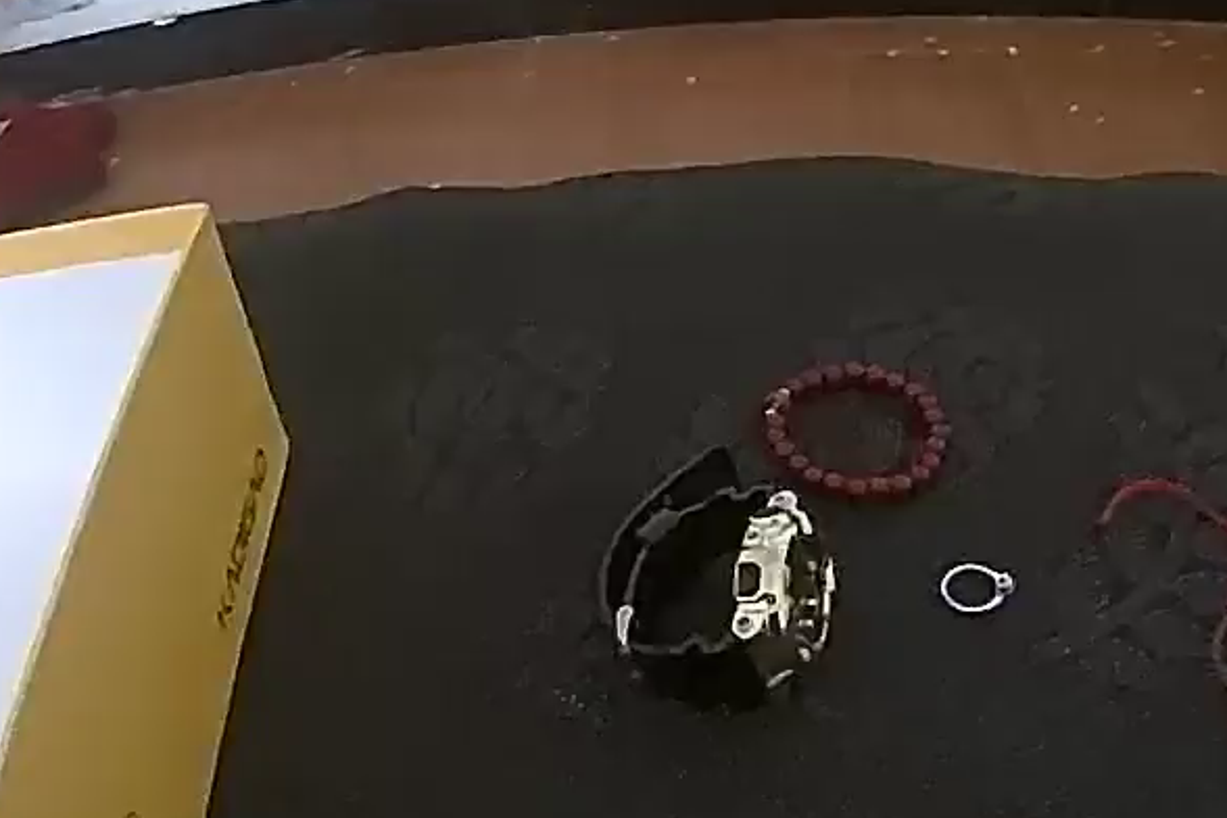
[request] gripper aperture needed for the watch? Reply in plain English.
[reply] The breadth of the watch is about 7cm.
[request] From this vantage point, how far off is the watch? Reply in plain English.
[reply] The watch lies at roughly 38cm from the camera.
